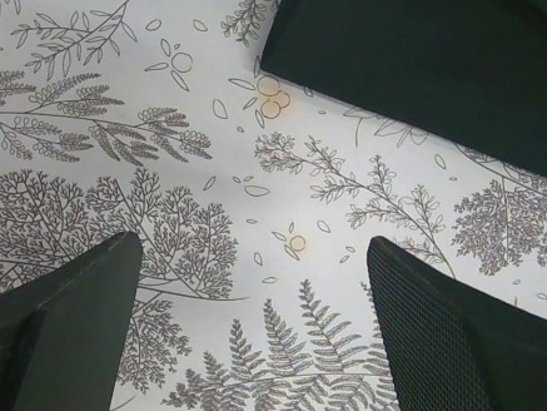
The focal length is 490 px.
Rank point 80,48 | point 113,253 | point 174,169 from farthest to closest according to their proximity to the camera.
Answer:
point 174,169
point 80,48
point 113,253

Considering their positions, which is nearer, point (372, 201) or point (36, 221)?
point (36, 221)

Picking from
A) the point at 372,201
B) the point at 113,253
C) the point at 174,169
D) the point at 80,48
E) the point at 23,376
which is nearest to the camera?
the point at 23,376

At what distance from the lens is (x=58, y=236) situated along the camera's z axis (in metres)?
0.202

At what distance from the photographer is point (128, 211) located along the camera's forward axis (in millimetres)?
206

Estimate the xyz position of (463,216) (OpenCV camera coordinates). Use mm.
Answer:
(92, 5, 240)

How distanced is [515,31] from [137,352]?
0.223 metres

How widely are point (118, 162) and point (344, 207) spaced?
0.102 meters

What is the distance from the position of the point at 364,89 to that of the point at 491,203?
8.8cm

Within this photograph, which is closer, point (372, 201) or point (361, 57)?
point (361, 57)

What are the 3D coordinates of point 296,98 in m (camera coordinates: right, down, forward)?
(0.009, -0.045, 0.208)

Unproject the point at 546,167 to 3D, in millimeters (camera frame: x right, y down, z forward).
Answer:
(132, -19, 241)

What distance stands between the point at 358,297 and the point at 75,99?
15.6 centimetres

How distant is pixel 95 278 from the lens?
11.0cm

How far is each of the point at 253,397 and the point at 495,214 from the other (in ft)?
0.487

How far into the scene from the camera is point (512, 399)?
0.067 meters

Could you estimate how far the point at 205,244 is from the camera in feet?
0.712

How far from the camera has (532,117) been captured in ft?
0.760

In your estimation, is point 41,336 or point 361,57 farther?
point 361,57

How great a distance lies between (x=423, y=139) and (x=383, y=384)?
126 mm

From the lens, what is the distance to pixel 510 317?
0.087m

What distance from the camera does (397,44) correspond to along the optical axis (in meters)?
0.209

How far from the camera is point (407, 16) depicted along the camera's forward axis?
0.206 metres
